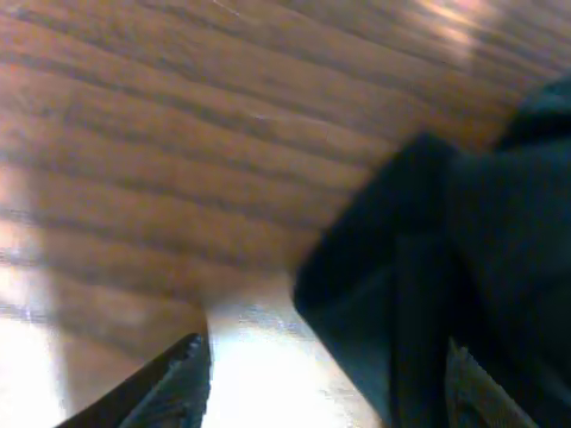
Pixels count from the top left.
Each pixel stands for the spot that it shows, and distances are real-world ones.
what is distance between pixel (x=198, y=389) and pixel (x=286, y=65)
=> 76 mm.
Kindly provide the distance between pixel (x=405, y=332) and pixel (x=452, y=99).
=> 66 mm.
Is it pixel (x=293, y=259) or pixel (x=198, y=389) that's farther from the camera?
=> Pixel (x=293, y=259).
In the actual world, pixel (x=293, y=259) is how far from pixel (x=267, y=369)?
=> 31 mm.
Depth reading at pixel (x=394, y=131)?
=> 104 mm.
